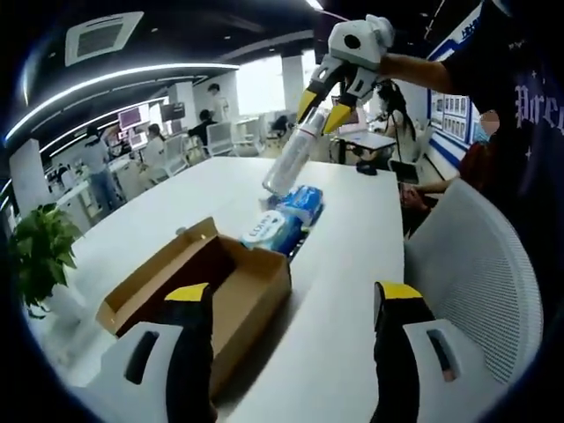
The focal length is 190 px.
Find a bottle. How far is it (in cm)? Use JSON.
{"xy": [280, 178], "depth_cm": 20.4}
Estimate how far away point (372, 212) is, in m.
0.523
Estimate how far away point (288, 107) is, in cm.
497.2
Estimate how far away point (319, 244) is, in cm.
42.9
